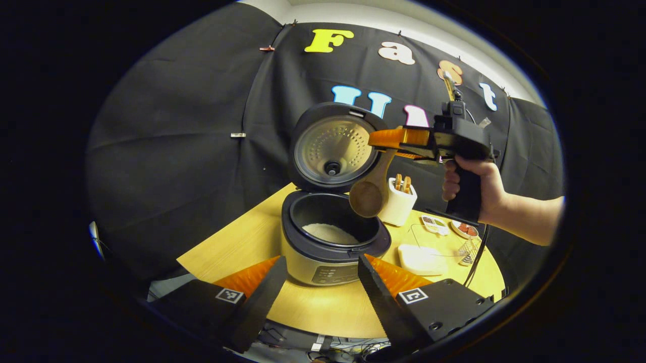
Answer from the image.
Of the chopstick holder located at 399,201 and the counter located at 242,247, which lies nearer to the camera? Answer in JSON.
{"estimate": "counter"}

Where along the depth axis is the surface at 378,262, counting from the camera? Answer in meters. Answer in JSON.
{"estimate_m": 0.120}

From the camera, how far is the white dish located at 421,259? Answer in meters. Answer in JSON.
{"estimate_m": 0.379}

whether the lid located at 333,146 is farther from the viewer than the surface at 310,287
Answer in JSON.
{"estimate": true}

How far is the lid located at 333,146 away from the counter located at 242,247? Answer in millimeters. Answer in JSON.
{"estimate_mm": 362}

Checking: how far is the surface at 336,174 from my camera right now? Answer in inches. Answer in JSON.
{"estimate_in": 16.2}

